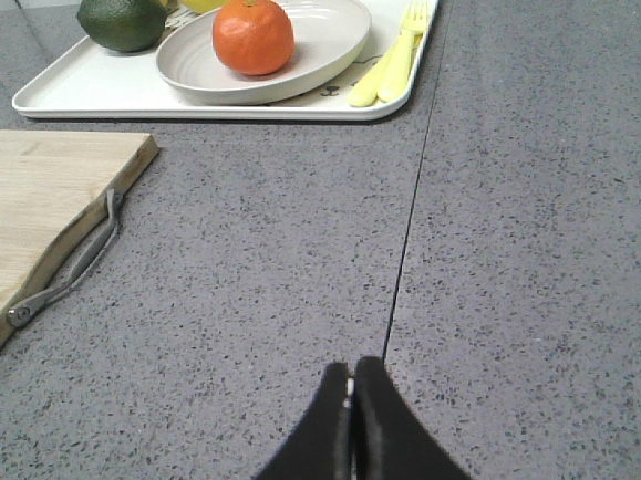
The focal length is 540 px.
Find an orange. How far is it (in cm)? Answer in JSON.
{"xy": [251, 30], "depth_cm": 46.3}
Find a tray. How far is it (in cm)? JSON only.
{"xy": [92, 82], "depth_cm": 54.7}
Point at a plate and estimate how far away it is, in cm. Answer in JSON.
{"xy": [330, 28], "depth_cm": 56.2}
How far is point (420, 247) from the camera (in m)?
0.327
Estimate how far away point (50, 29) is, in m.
0.679
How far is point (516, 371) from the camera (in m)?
0.260
